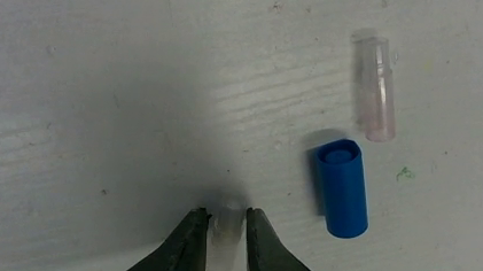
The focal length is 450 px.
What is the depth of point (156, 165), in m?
0.14
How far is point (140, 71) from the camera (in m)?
0.12
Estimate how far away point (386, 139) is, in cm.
14.7
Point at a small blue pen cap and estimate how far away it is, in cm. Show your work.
Pixel: (337, 157)
Edge pixels: (336, 141), (349, 237)
Span in the image = √((349 − 336)² + (237 − 141)²) = 97 px
Real span ≈ 3.3 cm
Depth = focal length × real span ÷ span in the image = 450 × 3.3 ÷ 97 = 15.3 cm
